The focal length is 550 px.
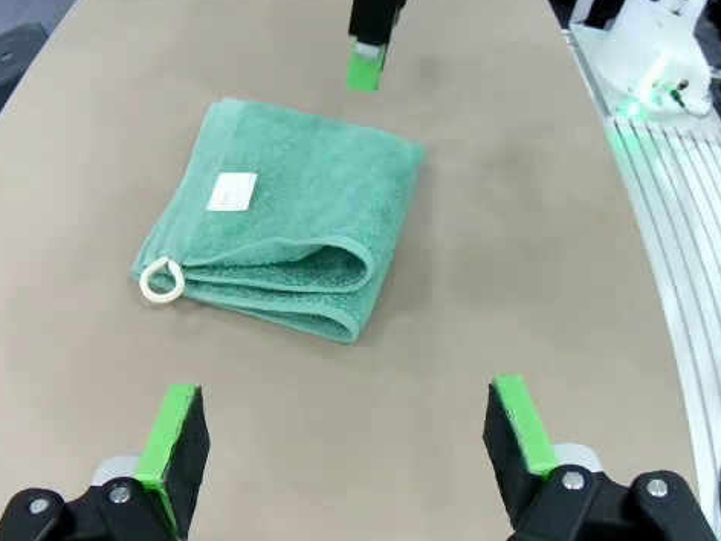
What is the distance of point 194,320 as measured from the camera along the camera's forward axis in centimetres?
35.4

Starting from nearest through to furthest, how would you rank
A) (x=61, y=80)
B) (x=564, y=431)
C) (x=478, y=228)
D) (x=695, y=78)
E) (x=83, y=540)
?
(x=83, y=540) → (x=564, y=431) → (x=478, y=228) → (x=61, y=80) → (x=695, y=78)

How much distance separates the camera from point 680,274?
1.936ft

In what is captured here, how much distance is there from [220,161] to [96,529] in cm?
34.8

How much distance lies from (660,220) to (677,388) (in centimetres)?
34.6

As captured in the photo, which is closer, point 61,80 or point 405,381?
point 405,381

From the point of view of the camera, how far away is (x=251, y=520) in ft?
0.948

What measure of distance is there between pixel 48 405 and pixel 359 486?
202mm

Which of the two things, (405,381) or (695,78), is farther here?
(695,78)

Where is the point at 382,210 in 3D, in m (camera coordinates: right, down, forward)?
(0.016, -0.043, 0.394)

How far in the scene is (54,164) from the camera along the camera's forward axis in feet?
1.362

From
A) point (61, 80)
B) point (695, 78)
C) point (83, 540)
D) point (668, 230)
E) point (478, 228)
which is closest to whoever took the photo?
point (83, 540)

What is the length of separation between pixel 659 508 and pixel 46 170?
47.3cm

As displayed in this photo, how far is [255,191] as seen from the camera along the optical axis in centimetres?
39.0

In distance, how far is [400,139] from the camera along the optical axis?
0.433m

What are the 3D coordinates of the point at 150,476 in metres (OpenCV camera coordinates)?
(-0.041, 0.041, 0.099)

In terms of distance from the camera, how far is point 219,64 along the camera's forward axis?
49.9 cm

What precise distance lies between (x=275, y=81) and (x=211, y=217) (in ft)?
0.588

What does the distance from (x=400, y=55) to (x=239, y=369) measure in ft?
1.178

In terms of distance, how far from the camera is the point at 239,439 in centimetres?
31.4

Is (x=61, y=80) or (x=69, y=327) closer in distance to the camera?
(x=69, y=327)

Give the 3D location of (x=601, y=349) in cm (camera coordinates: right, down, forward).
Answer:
(17.2, 5.7, 37.0)

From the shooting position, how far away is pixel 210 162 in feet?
1.337
